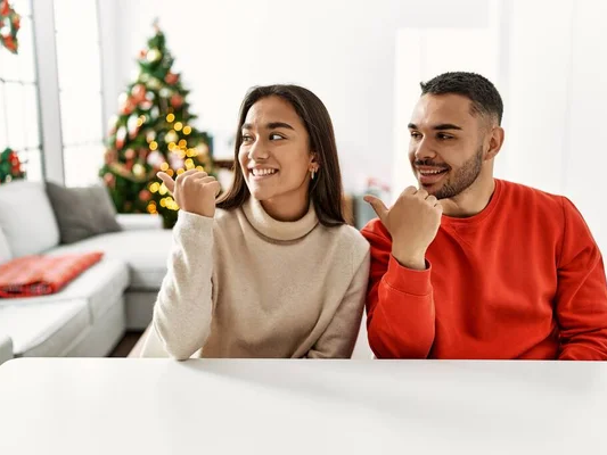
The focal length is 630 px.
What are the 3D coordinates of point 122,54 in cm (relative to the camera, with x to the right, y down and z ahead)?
(-179, -172, 623)

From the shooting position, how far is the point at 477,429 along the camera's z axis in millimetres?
875

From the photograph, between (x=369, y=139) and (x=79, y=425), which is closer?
(x=79, y=425)

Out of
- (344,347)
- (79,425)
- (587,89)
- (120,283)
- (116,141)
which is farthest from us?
(116,141)

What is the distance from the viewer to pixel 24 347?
6.99 feet

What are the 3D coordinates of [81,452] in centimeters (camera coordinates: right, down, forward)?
(-29, 29, 81)

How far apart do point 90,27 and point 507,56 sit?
3.86m

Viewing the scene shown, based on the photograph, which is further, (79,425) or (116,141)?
(116,141)

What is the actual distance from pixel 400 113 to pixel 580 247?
4.45m

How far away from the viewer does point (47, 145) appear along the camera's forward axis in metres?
4.76

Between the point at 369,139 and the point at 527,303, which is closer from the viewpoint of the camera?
the point at 527,303

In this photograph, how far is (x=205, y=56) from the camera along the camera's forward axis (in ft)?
20.3

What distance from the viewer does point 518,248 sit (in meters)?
1.45

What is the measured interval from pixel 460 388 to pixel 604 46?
6.85 ft

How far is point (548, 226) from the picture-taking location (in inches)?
58.0

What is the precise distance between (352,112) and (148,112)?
82.4 inches

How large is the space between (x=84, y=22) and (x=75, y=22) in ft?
0.84

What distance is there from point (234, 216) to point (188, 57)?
5.10 meters

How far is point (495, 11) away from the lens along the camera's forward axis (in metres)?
3.71

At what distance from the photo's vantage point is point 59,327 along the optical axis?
94.6 inches

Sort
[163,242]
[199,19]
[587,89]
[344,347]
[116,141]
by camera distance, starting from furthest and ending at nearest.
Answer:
[199,19]
[116,141]
[163,242]
[587,89]
[344,347]

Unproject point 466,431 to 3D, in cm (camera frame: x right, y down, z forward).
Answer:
(22, 28, 87)

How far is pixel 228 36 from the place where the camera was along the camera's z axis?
6.18 m
